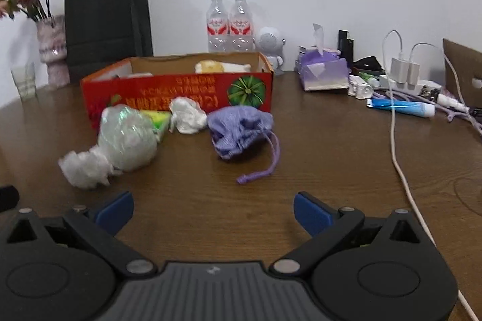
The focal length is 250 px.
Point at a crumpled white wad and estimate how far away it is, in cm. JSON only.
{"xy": [187, 115], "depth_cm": 34.0}
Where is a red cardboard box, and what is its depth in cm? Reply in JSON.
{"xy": [177, 90], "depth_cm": 38.1}
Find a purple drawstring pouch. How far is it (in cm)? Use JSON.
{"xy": [237, 130], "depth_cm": 25.5}
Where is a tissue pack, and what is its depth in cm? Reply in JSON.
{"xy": [323, 70], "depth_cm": 46.6}
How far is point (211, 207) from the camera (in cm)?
21.2
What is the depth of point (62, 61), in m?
0.679
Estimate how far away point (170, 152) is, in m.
0.301
